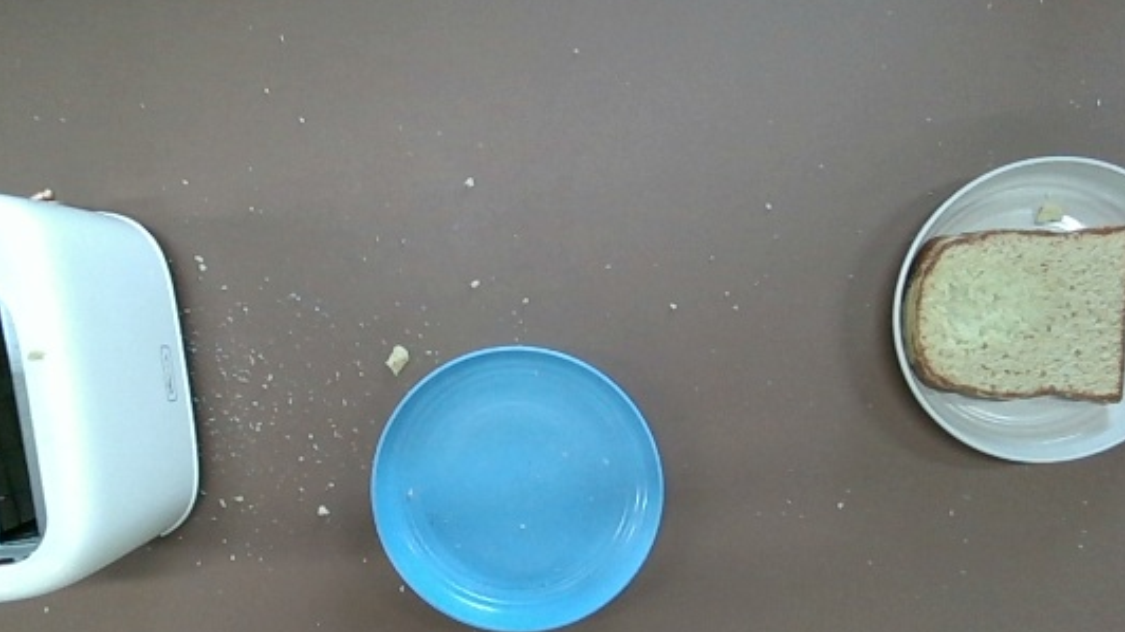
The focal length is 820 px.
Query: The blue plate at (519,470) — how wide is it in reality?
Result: That'd be about 19.6 cm.
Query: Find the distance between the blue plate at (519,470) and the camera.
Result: 57.2 cm, roughly.
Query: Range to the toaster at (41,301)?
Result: About 42.3 cm.
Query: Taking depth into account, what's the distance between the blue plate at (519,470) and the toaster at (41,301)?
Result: Approximately 31.4 cm.
